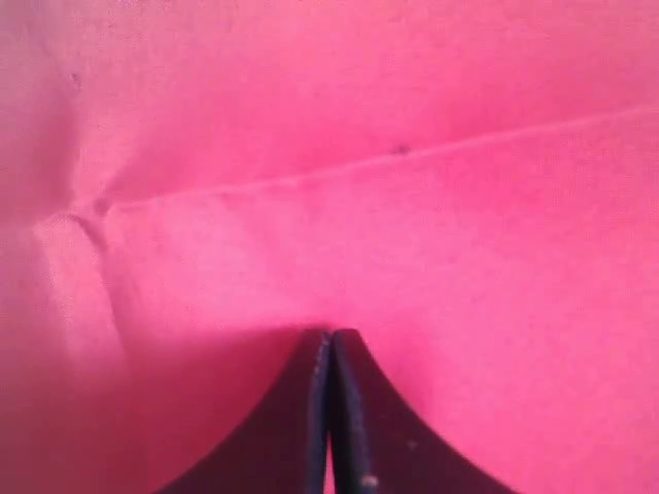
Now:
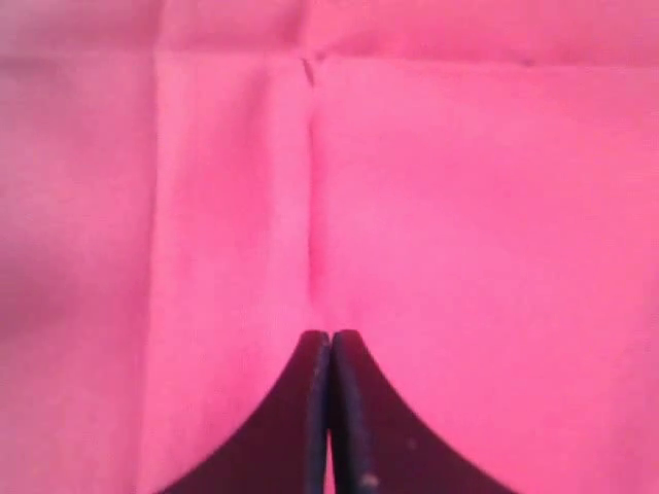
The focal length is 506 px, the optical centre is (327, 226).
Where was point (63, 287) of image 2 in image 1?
out of view
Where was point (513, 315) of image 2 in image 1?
[515, 215]
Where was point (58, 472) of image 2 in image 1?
out of view
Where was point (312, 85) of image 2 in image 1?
out of view
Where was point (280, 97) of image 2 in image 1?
out of view
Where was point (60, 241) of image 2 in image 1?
out of view
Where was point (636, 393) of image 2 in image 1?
out of view
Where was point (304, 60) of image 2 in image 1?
out of view
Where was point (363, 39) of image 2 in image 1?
out of view
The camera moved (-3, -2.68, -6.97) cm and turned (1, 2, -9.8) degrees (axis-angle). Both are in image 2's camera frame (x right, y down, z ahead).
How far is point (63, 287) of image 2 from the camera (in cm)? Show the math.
In image 1: out of view, so can't triangulate
Depth ≈ 18.8 cm
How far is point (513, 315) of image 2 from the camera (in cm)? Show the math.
In image 1: (515, 215)
Lens distortion: small
Corrected for the turn = (515, 215) rotated by (-1, -2, 9.8) degrees = (494, 254)
Parallax in y = 254 − 315 = -61 px
Pixels from centre = 254 − 226 = 28 px
Depth = (focal length × move down − pixels from centre × move ahead) / parallax = (506 × (-2.68) − 28 × (-6.97)) / (-61) = (-1356.08 − (-195.16)) / (-61) = -1160.92 / (-61) = 19.0 cm
